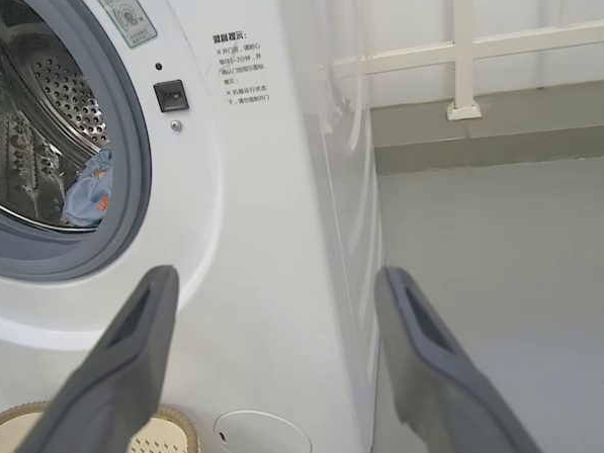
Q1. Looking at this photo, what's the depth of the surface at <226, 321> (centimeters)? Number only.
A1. 44

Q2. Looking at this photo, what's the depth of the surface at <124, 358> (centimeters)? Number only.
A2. 7

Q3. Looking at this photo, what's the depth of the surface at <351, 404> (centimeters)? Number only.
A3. 48

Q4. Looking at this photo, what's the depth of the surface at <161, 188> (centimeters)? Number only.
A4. 39

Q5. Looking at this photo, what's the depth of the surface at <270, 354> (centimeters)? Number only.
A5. 45

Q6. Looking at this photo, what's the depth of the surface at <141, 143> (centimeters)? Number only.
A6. 37

